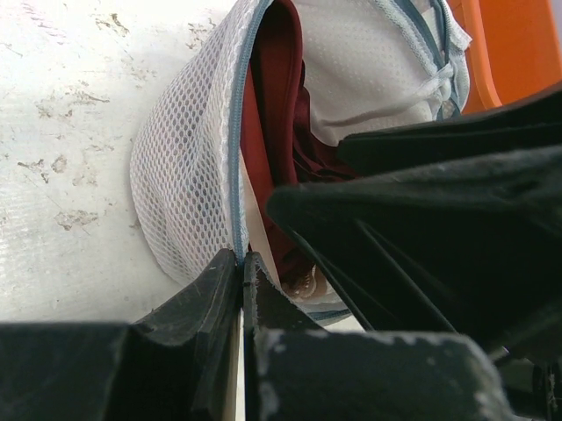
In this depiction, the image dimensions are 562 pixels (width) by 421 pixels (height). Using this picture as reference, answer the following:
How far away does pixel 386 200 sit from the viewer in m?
0.112

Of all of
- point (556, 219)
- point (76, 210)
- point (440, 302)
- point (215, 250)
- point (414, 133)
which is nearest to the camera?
point (556, 219)

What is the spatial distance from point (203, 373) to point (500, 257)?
81 mm

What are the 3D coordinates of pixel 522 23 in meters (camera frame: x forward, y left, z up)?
(0.586, -0.355, 0.277)

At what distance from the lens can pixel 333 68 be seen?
21.5 centimetres

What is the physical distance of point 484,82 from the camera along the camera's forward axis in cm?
36.0

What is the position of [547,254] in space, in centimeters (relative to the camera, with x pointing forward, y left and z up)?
(9.5, -6.4, -1.1)

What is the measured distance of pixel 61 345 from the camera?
0.031m

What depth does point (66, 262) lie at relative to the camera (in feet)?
0.655

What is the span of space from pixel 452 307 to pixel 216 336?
0.075 meters

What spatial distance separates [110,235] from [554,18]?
0.664m

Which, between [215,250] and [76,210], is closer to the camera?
[215,250]

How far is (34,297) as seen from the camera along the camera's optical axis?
0.613ft

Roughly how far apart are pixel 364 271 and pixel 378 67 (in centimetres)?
12.7

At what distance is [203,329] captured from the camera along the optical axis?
7.3 centimetres

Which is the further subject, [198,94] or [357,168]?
[357,168]

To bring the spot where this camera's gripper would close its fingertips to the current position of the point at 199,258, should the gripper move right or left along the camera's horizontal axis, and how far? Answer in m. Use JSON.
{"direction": "left", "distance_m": 0.021}

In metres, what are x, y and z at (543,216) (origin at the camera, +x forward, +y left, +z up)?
(0.091, -0.060, -0.001)

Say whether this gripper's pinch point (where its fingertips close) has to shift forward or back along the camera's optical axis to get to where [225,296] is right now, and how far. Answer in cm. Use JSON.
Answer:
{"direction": "back", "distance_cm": 5.0}

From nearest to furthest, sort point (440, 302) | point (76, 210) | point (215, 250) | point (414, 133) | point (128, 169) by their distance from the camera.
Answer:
point (440, 302) < point (215, 250) < point (414, 133) < point (76, 210) < point (128, 169)

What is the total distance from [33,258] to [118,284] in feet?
0.154

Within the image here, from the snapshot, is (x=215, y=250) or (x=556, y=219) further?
(x=215, y=250)

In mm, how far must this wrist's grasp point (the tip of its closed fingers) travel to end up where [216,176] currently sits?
34

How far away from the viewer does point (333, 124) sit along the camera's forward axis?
237mm

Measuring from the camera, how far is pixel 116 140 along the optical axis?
231 mm

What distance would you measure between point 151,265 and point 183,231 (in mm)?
74

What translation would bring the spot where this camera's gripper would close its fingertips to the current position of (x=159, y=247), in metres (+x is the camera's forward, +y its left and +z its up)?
(0.058, 0.052, -0.002)
